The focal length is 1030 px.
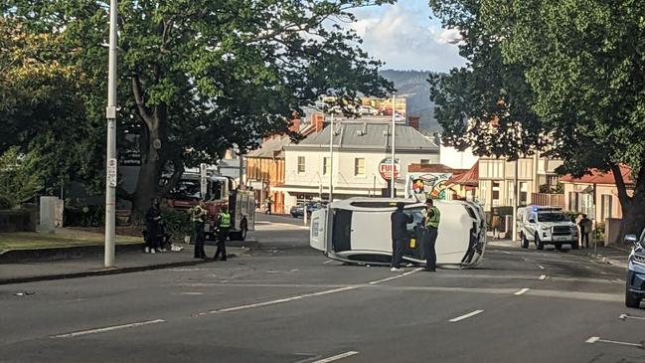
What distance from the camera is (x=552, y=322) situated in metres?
16.7

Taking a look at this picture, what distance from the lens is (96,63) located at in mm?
36969

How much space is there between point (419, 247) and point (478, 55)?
73.2 feet

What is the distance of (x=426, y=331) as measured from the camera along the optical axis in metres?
15.0

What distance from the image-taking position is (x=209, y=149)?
1753 inches

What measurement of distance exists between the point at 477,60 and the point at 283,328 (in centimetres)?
3657

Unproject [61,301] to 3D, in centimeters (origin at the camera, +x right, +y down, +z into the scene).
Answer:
(-460, 211, 1812)

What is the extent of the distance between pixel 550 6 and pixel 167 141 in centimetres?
1653

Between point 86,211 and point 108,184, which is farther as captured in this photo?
point 86,211

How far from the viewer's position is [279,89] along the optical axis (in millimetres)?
39844

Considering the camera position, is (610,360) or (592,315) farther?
(592,315)

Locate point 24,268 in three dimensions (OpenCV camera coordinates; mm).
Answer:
(-7133, 2068, 24656)

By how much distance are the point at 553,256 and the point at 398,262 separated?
18365 mm

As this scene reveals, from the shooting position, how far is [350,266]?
3073cm

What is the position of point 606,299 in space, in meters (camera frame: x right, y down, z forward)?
(5.93, 2.47, 21.48)

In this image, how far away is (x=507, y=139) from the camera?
5294 cm

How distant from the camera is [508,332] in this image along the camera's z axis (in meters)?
15.2

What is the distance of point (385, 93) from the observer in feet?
142

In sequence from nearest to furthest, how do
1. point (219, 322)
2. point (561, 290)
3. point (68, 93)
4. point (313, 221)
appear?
1. point (219, 322)
2. point (561, 290)
3. point (313, 221)
4. point (68, 93)

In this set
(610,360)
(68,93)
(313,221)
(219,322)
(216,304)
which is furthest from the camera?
(68,93)

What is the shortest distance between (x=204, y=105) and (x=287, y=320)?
28746mm

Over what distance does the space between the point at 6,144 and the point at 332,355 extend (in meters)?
31.2
